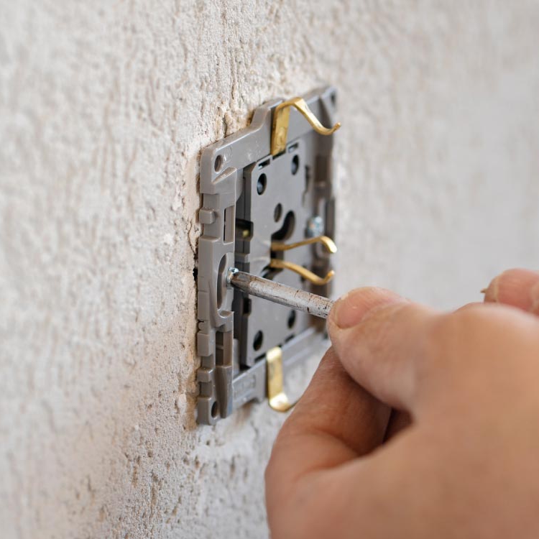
How far back from the lens is the screwdriver?
=> About 28.9 centimeters.
How far back from the lens is the gold colored metal clip near (284, 124)?
=> About 30.1 centimeters.
How far back from the lens is the spot at pixel (59, 104)?
=> About 24.4 centimeters.
